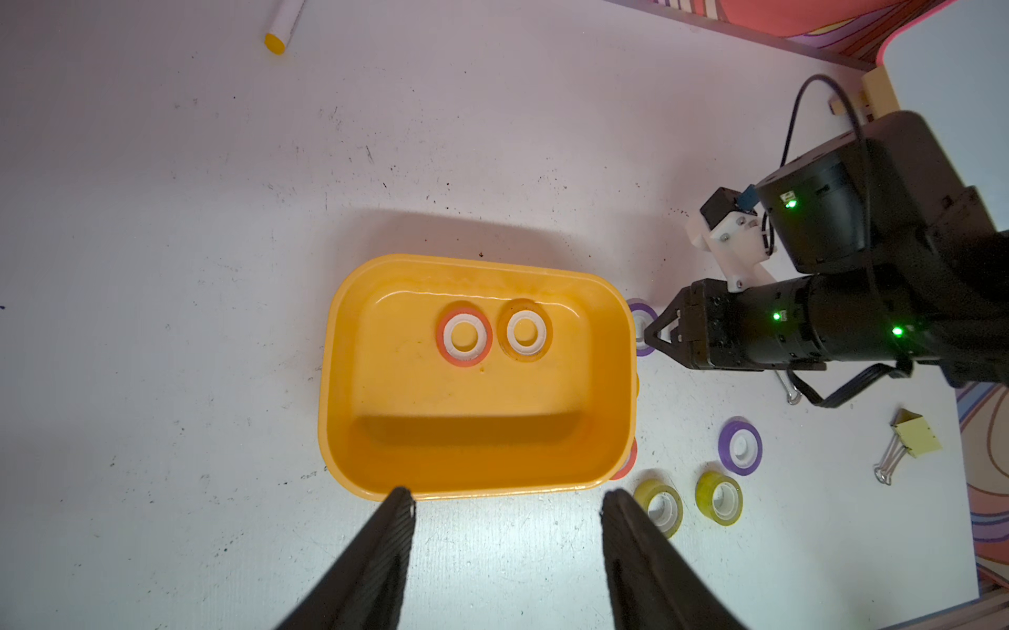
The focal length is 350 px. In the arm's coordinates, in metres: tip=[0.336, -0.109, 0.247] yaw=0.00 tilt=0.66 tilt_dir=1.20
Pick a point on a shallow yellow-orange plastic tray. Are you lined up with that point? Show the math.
Shallow yellow-orange plastic tray: at (506, 425)
Where the gripper would land, going straight down: (436, 406)
Gap right in the image ≈ 0.066 m
Gap up in the image ≈ -0.019 m
Image right, in the arm's axes = (cos(yaw), sin(yaw)) = (cos(0.00), sin(0.00)) = (1.000, 0.000)
Image up, in the arm's axes = (-sin(yaw), cos(yaw)) = (0.000, 1.000)
Move = gap right * image right + gap up * image up = 0.066 * (1.000, 0.000) + (-0.019) * (0.000, 1.000) = (0.066, -0.019) m
Target = tip + move = (0.336, -0.109) + (0.066, -0.019) = (0.402, -0.128) m
Distance to move = sqrt(0.066^2 + (-0.019)^2) = 0.069 m
Lined up (within 0.02 m)? 0.069 >= 0.02, so no
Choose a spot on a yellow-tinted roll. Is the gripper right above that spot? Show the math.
Yellow-tinted roll: at (720, 495)
Where the gripper would land, going straight down: (436, 406)
Gap right in the image ≈ 0.296 m
Gap up in the image ≈ -0.095 m
Image right, in the arm's axes = (cos(yaw), sin(yaw)) = (cos(0.00), sin(0.00)) = (1.000, 0.000)
Image up, in the arm's axes = (-sin(yaw), cos(yaw)) = (0.000, 1.000)
Move = gap right * image right + gap up * image up = 0.296 * (1.000, 0.000) + (-0.095) * (0.000, 1.000) = (0.296, -0.095) m
Target = tip + move = (0.336, -0.109) + (0.296, -0.095) = (0.632, -0.204) m
Distance to move = sqrt(0.296^2 + (-0.095)^2) = 0.311 m
Lined up (within 0.02 m)? 0.311 >= 0.02, so no
